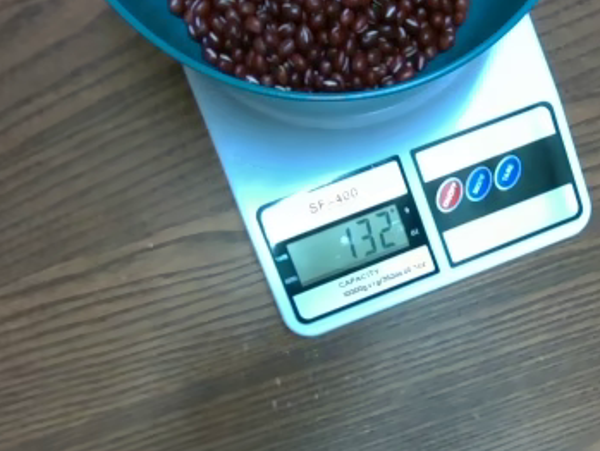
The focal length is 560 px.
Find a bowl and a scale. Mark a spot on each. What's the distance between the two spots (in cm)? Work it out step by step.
Bowl: pixel (322, 54), depth ≈ 20.8 cm
Scale: pixel (408, 197), depth ≈ 25.0 cm
Difference across the image ≈ 5.7 cm
Depth difference = 25.0 - 20.8 = 4.2 cm
Straight-line distance = √(difference across the image² + depth difference²) = √(5.7² + 4.2²) = 7.1 cm
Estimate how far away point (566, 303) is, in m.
0.276
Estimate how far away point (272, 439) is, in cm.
26.8
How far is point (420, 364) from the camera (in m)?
0.272
